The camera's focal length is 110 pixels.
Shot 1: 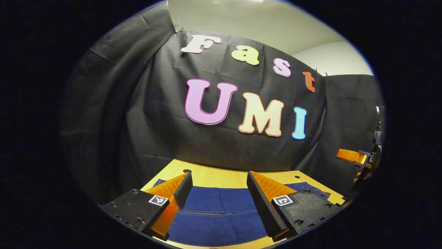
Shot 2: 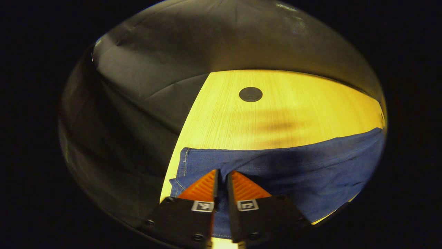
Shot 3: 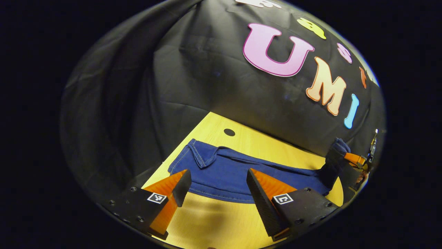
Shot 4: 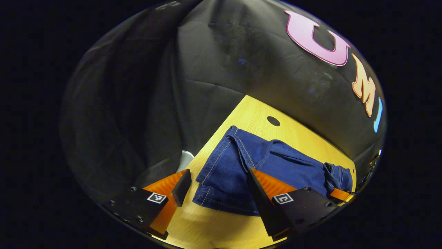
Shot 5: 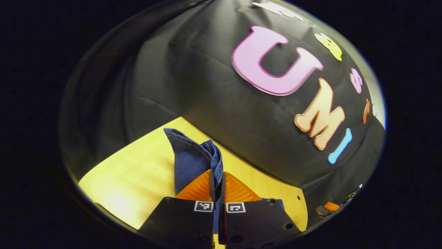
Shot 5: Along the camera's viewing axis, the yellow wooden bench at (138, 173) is 0.202 meters out.
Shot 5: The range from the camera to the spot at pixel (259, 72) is 0.317 meters.
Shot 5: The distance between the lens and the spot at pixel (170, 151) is 0.336 meters.
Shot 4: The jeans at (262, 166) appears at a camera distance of 0.183 meters.
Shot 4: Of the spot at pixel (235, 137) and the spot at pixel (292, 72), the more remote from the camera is the spot at pixel (292, 72).
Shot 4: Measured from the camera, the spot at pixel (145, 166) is 0.471 meters away.
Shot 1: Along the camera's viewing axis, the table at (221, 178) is 0.560 meters out.
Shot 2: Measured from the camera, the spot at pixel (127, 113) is 0.409 meters away.
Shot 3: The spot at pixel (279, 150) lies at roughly 0.491 meters from the camera.
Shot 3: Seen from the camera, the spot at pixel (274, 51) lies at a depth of 0.316 meters.
